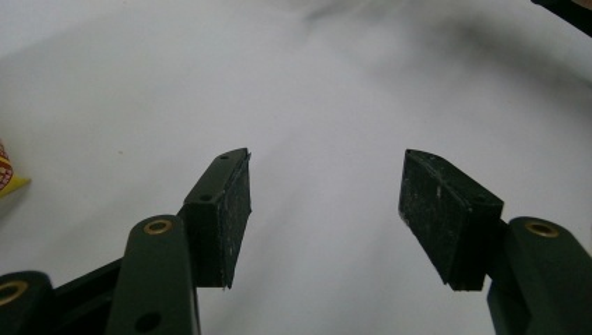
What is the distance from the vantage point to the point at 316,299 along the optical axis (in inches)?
5.96

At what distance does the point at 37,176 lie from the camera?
0.473 ft

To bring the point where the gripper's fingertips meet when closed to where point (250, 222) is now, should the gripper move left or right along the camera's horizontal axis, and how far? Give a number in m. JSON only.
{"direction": "left", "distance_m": 0.034}

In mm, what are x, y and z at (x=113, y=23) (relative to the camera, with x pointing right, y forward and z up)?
(-120, 197, 95)

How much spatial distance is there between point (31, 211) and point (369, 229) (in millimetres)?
169

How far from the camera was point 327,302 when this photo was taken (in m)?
0.15

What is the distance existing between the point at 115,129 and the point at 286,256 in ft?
0.38

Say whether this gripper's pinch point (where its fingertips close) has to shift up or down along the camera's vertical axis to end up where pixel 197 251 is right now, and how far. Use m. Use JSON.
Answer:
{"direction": "down", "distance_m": 0.019}

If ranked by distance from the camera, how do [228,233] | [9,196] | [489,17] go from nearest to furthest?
[228,233] → [9,196] → [489,17]

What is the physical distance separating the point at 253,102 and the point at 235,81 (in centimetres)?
2.0

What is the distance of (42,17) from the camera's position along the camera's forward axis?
186mm

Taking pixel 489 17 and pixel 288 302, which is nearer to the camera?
pixel 288 302

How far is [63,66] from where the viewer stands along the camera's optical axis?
174 millimetres

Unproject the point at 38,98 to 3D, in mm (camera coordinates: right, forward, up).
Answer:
(-139, 162, 37)

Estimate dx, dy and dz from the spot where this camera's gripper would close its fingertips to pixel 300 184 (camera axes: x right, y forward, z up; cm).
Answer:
(-0.7, 6.6, -0.8)

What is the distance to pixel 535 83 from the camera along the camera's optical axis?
288 mm

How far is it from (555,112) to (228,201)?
0.33 m

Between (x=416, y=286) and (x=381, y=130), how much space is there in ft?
0.34

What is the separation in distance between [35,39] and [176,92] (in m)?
0.09

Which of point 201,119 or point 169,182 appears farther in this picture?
point 201,119

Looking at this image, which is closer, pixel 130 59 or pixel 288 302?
pixel 288 302

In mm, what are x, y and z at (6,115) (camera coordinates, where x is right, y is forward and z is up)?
(-148, 154, 27)

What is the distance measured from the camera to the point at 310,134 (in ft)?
0.64

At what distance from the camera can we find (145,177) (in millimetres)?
157

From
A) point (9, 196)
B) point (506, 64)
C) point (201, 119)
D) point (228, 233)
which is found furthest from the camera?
point (506, 64)

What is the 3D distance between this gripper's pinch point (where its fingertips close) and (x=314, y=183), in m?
0.07

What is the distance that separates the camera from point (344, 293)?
0.512 ft
